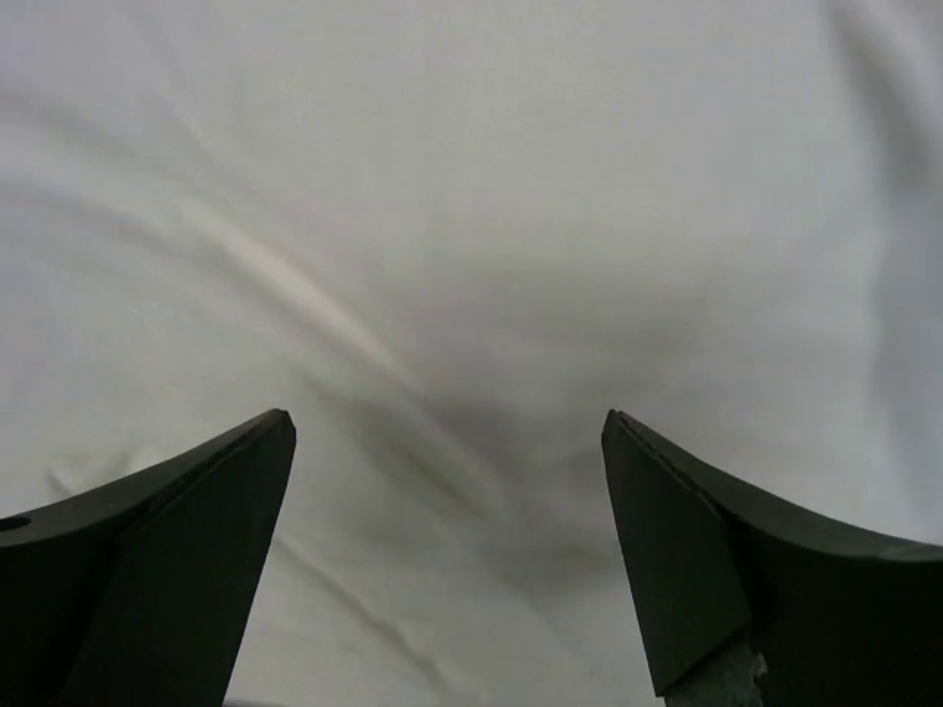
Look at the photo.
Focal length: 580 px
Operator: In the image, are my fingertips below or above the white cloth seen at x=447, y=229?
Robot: below
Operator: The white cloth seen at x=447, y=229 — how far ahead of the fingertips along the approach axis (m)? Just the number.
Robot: 0.077
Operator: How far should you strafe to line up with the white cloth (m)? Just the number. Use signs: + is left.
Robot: 0.003
